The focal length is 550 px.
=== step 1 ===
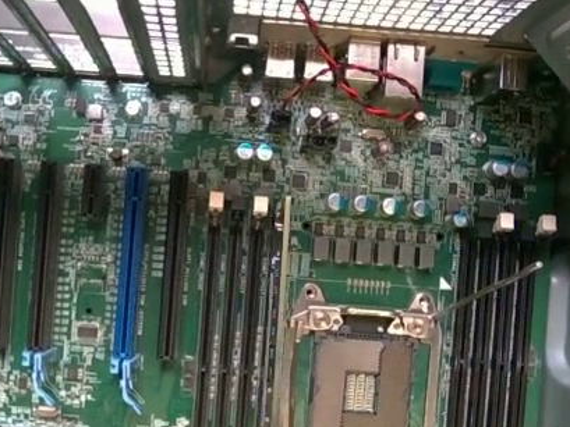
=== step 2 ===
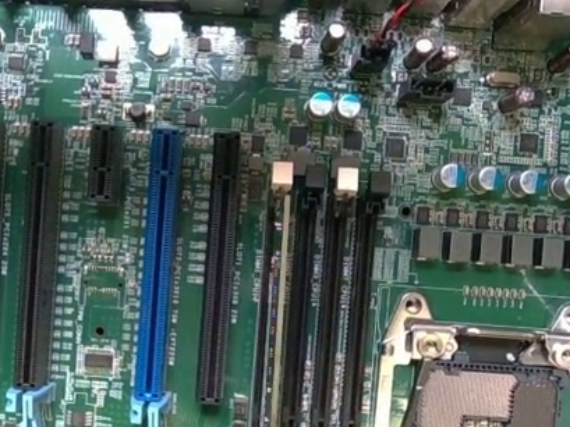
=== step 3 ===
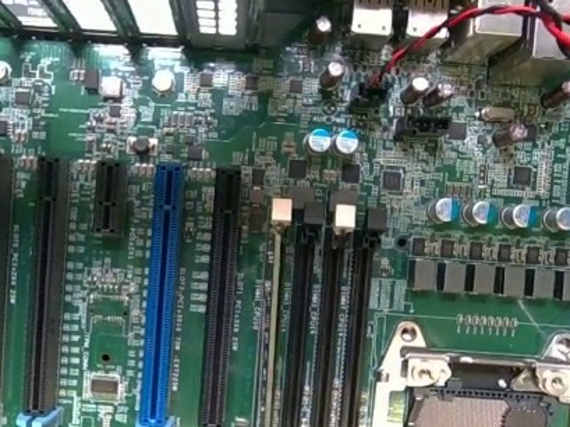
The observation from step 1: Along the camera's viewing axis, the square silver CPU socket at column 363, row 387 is 27.2 cm out.
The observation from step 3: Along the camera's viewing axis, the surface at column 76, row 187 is 19.2 cm out.
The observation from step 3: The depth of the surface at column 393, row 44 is 20.3 cm.
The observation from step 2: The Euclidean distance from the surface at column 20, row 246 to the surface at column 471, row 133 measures 16.3 cm.
